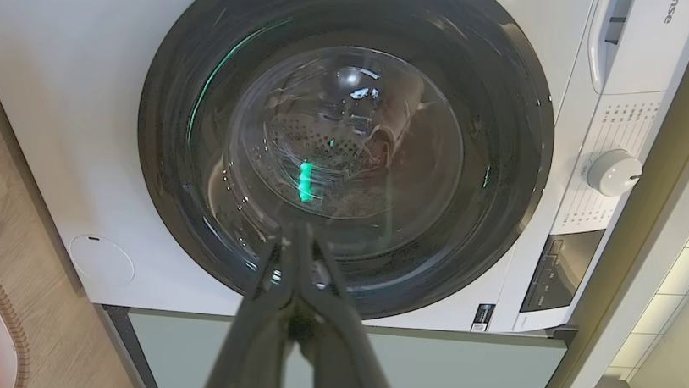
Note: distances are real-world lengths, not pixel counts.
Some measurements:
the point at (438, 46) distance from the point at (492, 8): 5.9cm
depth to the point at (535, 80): 42.4cm
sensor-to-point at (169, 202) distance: 52.5cm
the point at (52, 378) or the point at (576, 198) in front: the point at (576, 198)
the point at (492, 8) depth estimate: 38.8cm
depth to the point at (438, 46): 42.6cm
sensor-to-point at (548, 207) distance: 54.5cm
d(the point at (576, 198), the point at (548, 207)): 3.2cm
